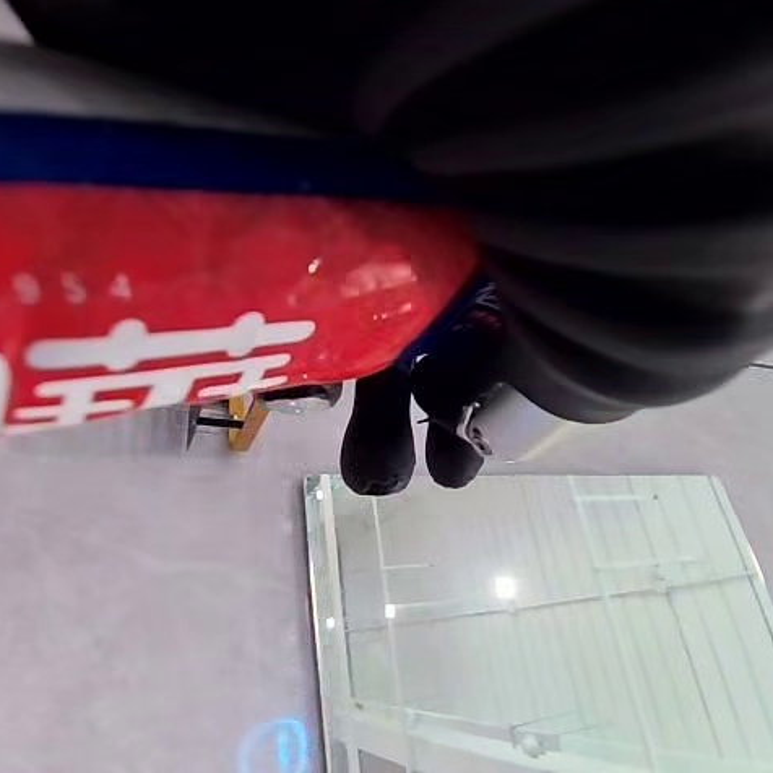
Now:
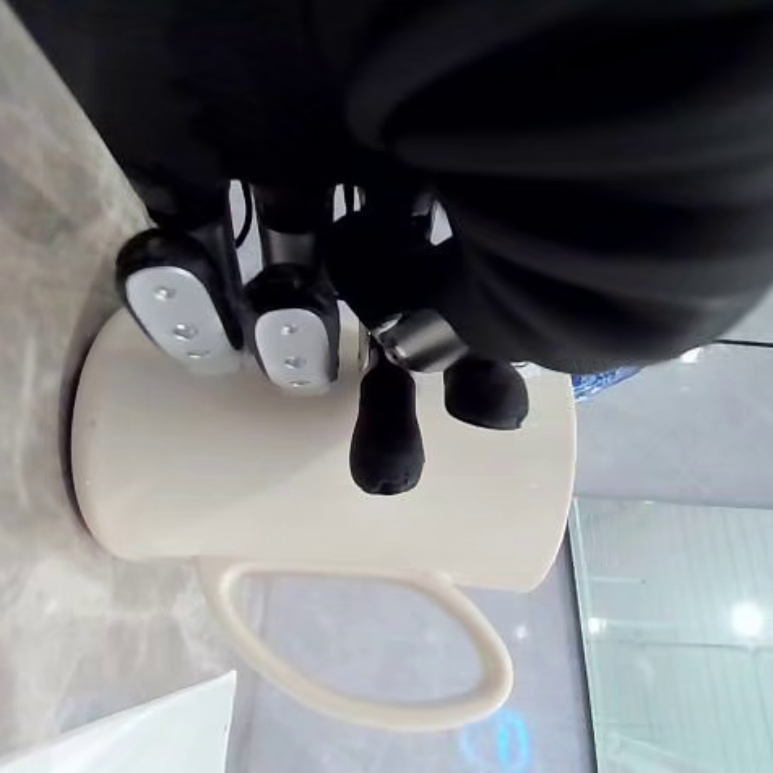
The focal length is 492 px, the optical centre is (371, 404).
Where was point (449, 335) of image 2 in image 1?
moved
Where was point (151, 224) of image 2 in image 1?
out of view
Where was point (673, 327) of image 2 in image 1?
on the gripper
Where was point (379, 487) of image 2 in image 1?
on the gripper
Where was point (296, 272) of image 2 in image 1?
moved
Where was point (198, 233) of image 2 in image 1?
moved
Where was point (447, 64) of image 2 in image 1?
on the gripper
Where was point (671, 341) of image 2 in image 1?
on the gripper
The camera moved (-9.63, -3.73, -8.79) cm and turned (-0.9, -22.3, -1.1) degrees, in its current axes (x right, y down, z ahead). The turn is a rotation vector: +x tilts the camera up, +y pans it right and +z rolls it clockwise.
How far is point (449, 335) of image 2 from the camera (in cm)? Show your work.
In image 1: it moved, so can't triangulate
Estimated depth ≈ 9.4 cm
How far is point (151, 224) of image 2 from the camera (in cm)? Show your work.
In image 1: out of view, so can't triangulate
Estimated depth ≈ 18.2 cm
